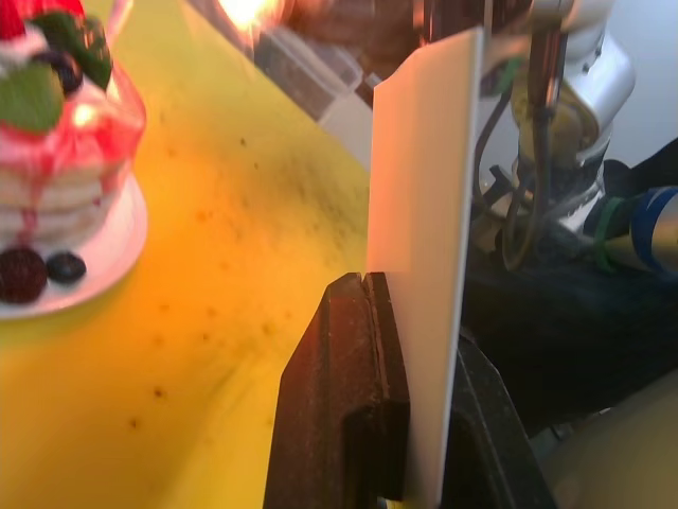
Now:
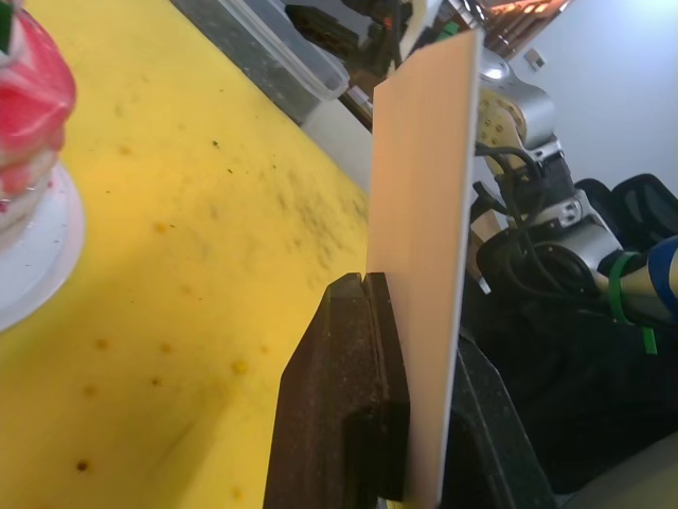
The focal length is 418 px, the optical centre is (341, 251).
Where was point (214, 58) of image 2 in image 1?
[239, 62]
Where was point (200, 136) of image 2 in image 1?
[230, 135]
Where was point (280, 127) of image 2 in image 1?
[299, 123]
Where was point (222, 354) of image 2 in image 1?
[255, 318]
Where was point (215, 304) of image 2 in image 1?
[248, 278]
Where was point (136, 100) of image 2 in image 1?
[176, 107]
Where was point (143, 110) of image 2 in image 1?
[182, 116]
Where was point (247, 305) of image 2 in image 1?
[274, 280]
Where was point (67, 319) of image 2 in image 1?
[138, 288]
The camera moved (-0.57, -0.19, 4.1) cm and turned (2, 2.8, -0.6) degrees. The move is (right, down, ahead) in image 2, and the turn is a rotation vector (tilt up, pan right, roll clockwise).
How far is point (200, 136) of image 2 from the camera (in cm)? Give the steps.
In image 1: (230, 135)
Lens distortion: small
Corrected for the turn = (230, 135) rotated by (-2, -2.8, 0.6) degrees = (210, 148)
Shift in y = 148 - 136 = 12 px
Pixels from centre = 148 - 251 = -103 px
Depth = (focal length * move down - pixels from centre * move ahead) / shift = (418 * (-0.19) - (-103) * 4.1) / 12 = (-79.42 - (-422.3)) / 12 = 342.88 / 12 = 28.6 cm
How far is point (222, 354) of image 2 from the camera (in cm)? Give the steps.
In image 1: (255, 318)
Lens distortion: small
Corrected for the turn = (255, 318) rotated by (-2, -2.8, 0.6) degrees = (232, 333)
Shift in y = 333 - 354 = -21 px
Pixels from centre = 333 - 251 = 82 px
Depth = (focal length * move down - pixels from centre * move ahead) / shift = (418 * (-0.19) - 82 * 4.1) / (-21) = (-79.42 - 336.2) / (-21) = -415.62 / (-21) = 19.8 cm
